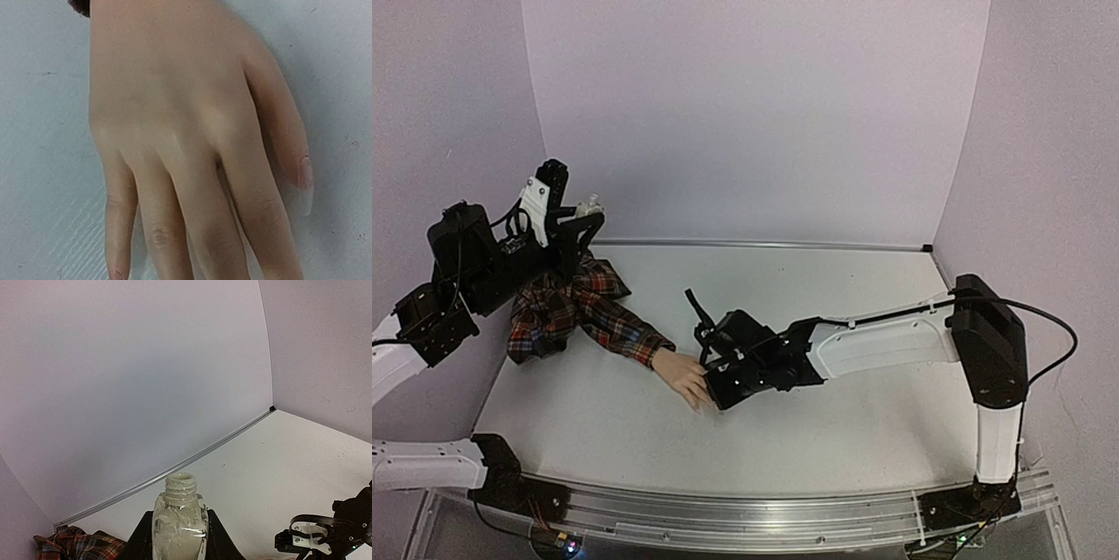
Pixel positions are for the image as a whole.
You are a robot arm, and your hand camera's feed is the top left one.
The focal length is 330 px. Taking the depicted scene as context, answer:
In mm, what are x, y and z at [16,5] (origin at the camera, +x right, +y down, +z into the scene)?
(-121, -97, 201)

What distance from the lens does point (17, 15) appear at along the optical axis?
0.649 feet

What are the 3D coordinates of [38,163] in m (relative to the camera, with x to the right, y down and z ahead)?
(-0.081, 0.012, 0.168)

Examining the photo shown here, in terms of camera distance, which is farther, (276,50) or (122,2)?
(276,50)

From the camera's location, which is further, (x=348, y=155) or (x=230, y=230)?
(x=348, y=155)

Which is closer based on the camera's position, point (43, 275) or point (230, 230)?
point (230, 230)

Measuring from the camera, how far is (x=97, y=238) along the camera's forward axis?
15.3cm

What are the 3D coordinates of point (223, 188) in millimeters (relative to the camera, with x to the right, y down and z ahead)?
(14, 18, 119)

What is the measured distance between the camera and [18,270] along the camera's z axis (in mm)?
157

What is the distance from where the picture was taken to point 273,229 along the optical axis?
0.113m

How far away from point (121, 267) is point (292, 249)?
0.071 meters

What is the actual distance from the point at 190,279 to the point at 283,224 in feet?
0.139

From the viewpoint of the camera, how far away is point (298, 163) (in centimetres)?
13.0

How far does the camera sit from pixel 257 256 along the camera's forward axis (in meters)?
0.114

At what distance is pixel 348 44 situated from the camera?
0.153 metres

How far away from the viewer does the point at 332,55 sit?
0.503ft

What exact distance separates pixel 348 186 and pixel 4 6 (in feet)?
0.818

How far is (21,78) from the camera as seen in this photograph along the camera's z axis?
0.602 feet

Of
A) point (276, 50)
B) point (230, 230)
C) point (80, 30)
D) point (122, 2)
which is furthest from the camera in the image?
point (80, 30)

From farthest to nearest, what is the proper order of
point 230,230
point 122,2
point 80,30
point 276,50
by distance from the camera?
point 80,30
point 276,50
point 122,2
point 230,230

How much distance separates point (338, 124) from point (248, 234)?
7.2 centimetres
